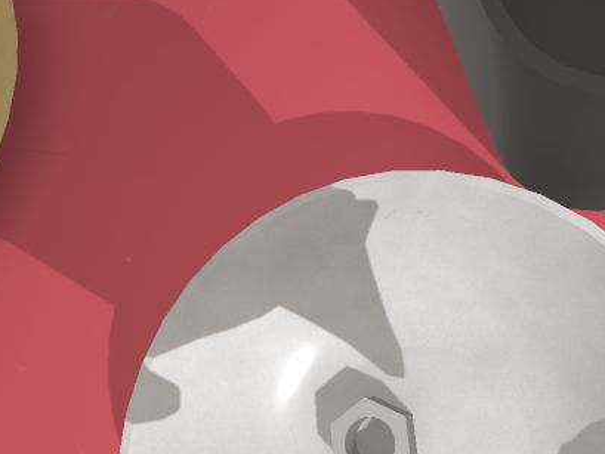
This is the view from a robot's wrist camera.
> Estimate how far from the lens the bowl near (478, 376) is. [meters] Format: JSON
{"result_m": 0.180}
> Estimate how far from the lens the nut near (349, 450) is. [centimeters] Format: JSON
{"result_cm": 18.0}
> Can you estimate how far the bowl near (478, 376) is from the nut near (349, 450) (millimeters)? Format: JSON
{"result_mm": 50}
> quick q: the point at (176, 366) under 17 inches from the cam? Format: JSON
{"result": true}
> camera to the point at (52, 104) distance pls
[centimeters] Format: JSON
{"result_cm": 29.1}
